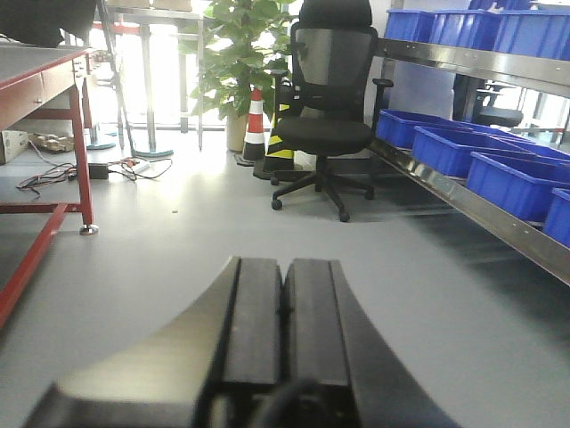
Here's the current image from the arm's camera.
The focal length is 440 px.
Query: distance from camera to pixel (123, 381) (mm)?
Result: 66 mm or so.
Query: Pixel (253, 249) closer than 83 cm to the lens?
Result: Nope.
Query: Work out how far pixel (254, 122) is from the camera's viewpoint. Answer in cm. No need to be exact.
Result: Around 306 cm.
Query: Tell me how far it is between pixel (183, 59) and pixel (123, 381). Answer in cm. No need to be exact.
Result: roughly 373 cm
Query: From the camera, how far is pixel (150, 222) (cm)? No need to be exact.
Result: Pixel (150, 222) sits about 220 cm away.
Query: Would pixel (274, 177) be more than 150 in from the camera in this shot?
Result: Nope.
